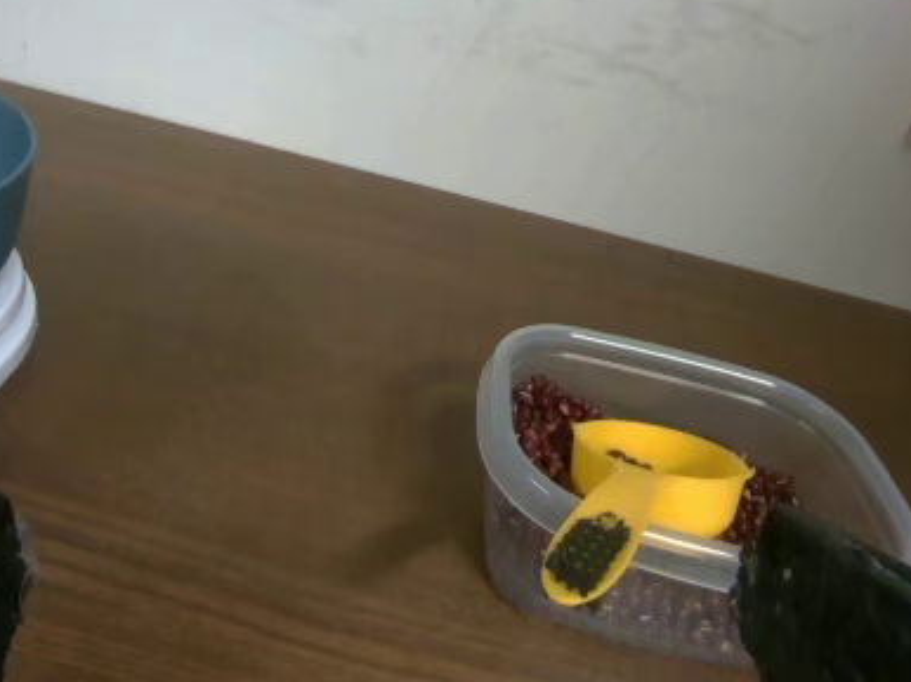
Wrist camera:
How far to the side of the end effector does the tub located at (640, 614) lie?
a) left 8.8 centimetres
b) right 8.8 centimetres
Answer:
b) right 8.8 centimetres
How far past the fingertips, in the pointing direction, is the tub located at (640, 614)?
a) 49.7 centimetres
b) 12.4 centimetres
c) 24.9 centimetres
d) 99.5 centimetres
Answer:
b) 12.4 centimetres
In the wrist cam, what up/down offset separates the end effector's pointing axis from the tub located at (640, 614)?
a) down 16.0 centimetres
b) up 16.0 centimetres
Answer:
a) down 16.0 centimetres
